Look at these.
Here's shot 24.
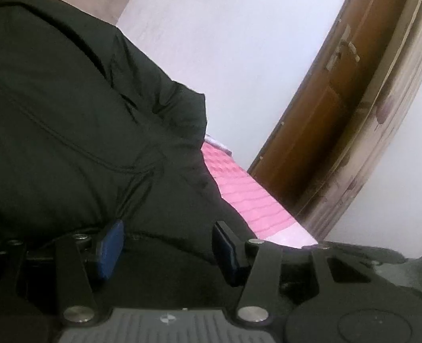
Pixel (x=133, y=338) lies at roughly 6 centimetres from the camera.
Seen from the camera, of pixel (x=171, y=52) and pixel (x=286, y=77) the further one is pixel (x=286, y=77).
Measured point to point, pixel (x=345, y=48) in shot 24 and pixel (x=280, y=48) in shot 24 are 38 centimetres apart.
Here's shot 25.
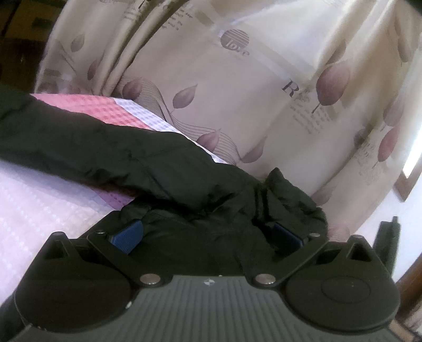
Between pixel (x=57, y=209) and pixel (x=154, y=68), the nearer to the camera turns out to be pixel (x=57, y=209).
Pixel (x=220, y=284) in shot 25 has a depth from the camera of 6 centimetres.
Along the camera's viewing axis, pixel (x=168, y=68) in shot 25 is 50 centimetres out.
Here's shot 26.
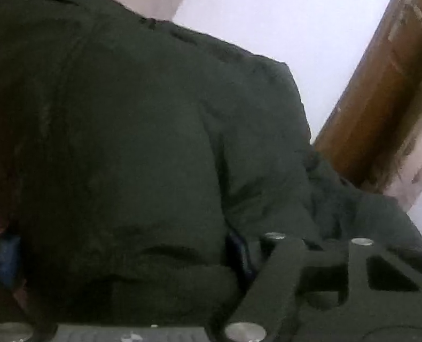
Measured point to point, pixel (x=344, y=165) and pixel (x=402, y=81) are 36 centimetres apart.
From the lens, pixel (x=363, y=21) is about 87 centimetres away.
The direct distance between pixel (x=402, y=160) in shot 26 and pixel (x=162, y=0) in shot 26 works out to 117 centimetres.
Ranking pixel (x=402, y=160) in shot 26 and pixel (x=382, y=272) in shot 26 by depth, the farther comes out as pixel (x=402, y=160) in shot 26.
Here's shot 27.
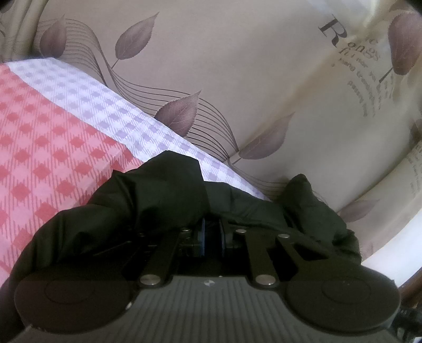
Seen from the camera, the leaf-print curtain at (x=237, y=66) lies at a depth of 24 centimetres.
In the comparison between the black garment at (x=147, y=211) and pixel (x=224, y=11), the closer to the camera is the black garment at (x=147, y=211).
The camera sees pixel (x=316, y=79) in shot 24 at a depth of 90 centimetres.
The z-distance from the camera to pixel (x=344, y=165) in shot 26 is 129 centimetres.
